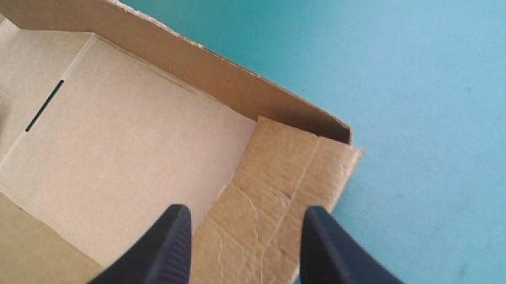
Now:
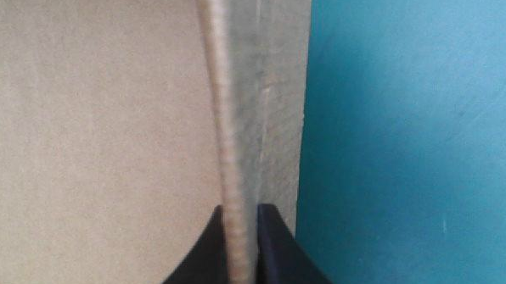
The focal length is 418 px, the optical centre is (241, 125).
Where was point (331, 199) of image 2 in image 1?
hidden
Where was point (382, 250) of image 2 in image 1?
hidden
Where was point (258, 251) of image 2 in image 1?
on the gripper
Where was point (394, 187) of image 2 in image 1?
hidden
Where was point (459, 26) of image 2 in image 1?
[334, 112]
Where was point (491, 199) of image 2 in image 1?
[357, 214]
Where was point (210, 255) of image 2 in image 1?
on the gripper
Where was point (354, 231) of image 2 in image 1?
hidden
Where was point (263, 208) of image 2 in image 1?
on the gripper
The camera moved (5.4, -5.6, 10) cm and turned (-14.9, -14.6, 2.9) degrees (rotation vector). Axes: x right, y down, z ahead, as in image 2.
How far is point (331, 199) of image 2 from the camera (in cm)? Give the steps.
Same point in image 1: hidden, so can't triangulate
Depth by eye ≈ 23.4 cm
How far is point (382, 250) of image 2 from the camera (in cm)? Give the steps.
Same point in image 1: hidden, so can't triangulate
Depth by eye ≈ 22.5 cm
